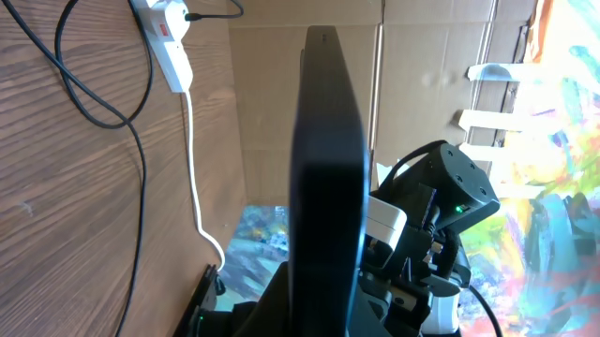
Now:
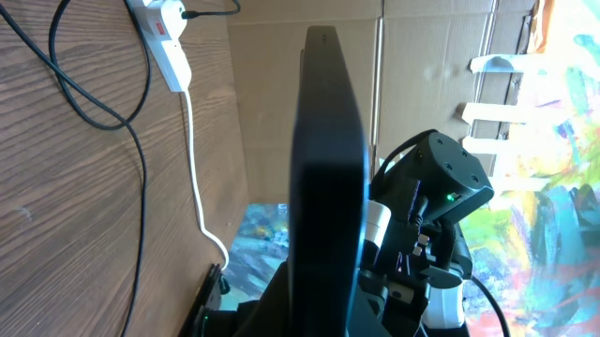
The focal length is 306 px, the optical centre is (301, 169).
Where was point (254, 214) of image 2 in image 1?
[251, 216]
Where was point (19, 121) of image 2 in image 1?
[23, 117]
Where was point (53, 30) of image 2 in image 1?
[60, 29]
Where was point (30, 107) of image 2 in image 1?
[34, 104]
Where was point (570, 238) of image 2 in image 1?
[563, 246]
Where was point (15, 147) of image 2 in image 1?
[19, 143]
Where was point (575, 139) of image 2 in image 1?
[569, 148]
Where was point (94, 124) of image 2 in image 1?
[96, 123]
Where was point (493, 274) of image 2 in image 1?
[487, 281]
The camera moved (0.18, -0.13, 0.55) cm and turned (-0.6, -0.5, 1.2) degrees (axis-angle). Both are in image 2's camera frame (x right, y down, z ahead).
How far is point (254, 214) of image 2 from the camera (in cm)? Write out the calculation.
Same point in image 1: (251, 216)
Lens distortion: small
With the camera's turn undone = (251, 216) rotated by (0.6, 0.5, -1.2) degrees = (255, 214)
Disparity in x = 255 - 254 = 1 px, too small to triangulate
Depth ≈ 110.6 cm
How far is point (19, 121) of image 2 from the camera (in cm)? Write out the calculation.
Same point in image 1: (23, 117)
Lens distortion: small
With the camera's turn undone = (23, 117) rotated by (0.6, 0.5, -1.2) degrees = (26, 120)
Disparity in x = 26 - 19 = 7 px, too small to triangulate
Depth ≈ 26.5 cm
